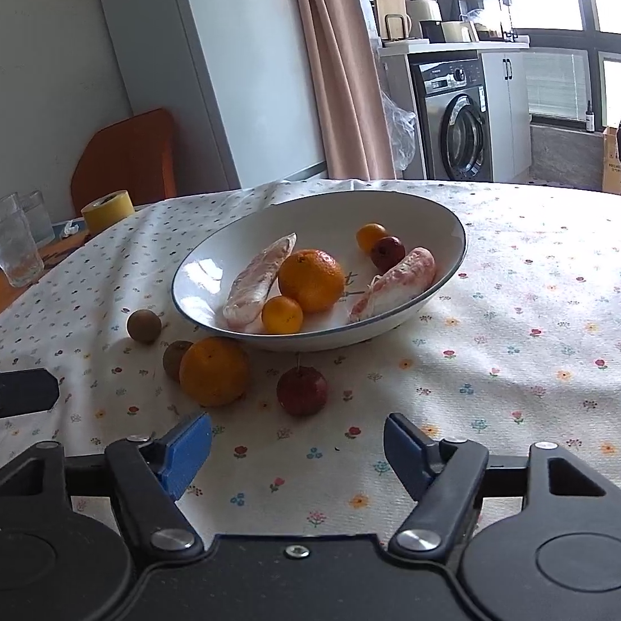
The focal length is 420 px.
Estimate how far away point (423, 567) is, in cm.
5.0
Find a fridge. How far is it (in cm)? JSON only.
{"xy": [207, 37], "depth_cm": 85.1}
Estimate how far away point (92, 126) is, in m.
1.199
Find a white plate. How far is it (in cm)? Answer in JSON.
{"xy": [326, 222], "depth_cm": 35.6}
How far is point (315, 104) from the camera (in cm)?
113.9
